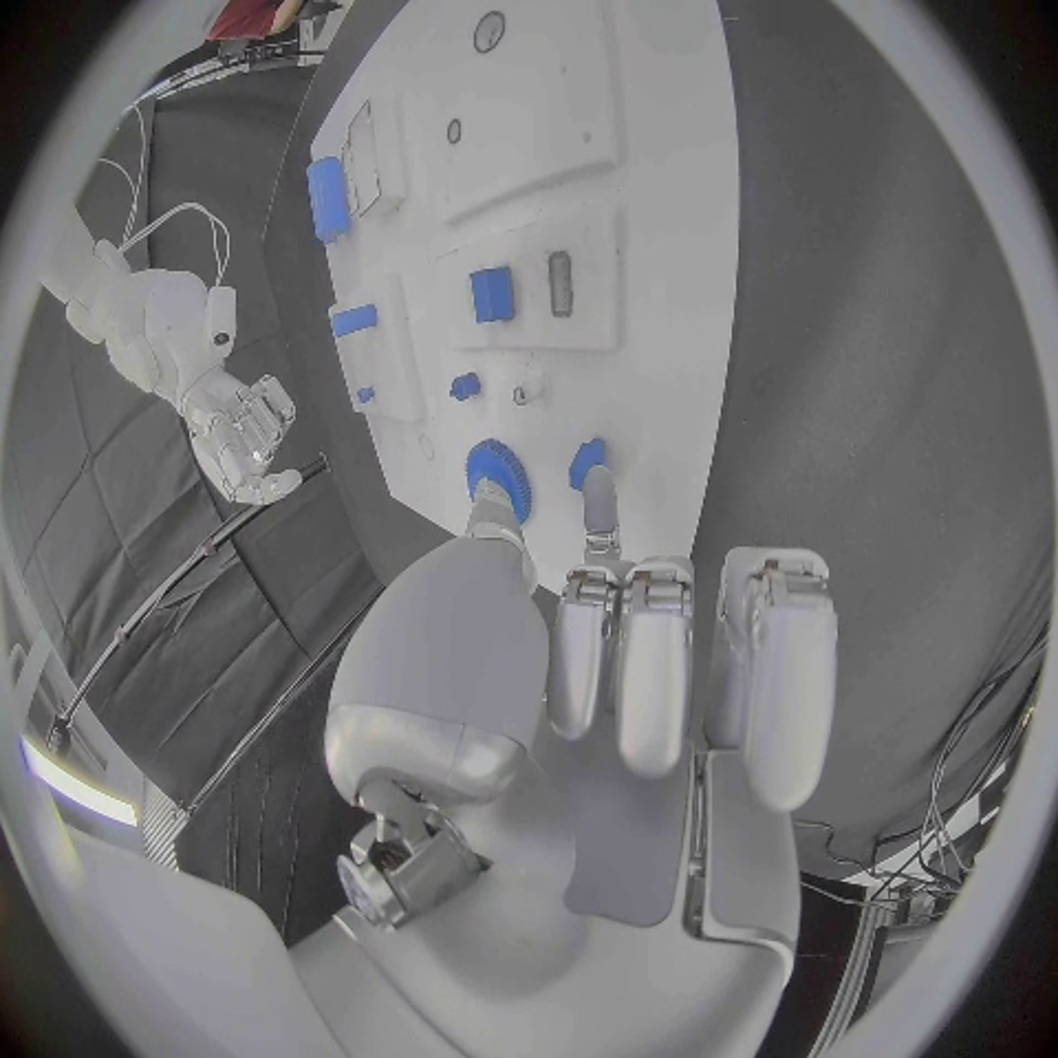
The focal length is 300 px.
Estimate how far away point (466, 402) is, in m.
0.216
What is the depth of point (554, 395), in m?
0.166
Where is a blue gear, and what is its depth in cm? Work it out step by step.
Pixel: (494, 461)
Endpoints: (468, 460), (530, 492)
Size in the image = √((530 − 468)² + (492 − 460)²) = 70 px
Physical size ≈ 5.2 cm
Depth = focal length × physical size / size in the image = 300 × 5.2 / 70 = 22.3 cm
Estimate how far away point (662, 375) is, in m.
0.124
